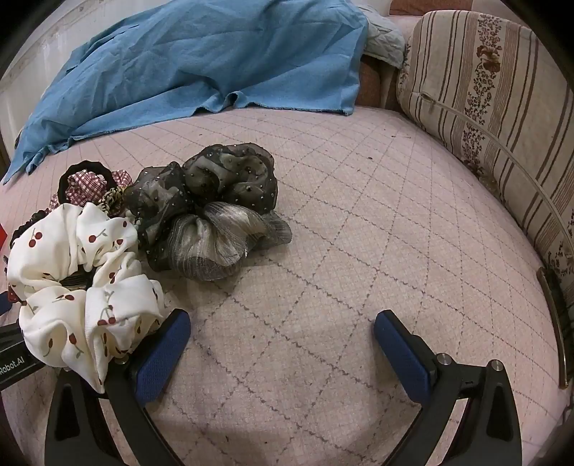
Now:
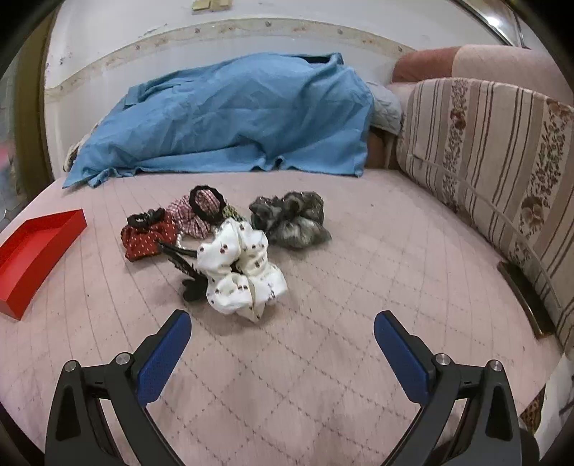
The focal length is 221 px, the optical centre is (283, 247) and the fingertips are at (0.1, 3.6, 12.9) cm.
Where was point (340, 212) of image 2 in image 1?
[319, 169]
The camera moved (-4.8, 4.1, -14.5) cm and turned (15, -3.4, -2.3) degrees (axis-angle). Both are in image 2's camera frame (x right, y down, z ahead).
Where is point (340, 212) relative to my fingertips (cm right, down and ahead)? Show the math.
Match in image 1: (319, 169)
Lens distortion: small
Without the rotation = (319, 169) rotated by (-15, 3.4, 2.3) degrees = (332, 231)
Shift in y = 231 - 212 = 19 px
Pixels from centre = 231 - 247 = -16 px
Depth = (focal length * move down - pixels from centre * move ahead) / shift = (221 * 4.1 - (-16) * (-14.5)) / 19 = (906.1 - 232) / 19 = 674.1 / 19 = 35.5 cm
Right of the camera ≈ 9.6 cm
Down from the camera ≈ -5.8 cm
Offset = (right, down, depth) - fingertips = (9.6, -5.8, 35.5) - (0.1, 3.6, 12.9) = (9.5, -9.4, 22.6) cm
Between the fingers? no
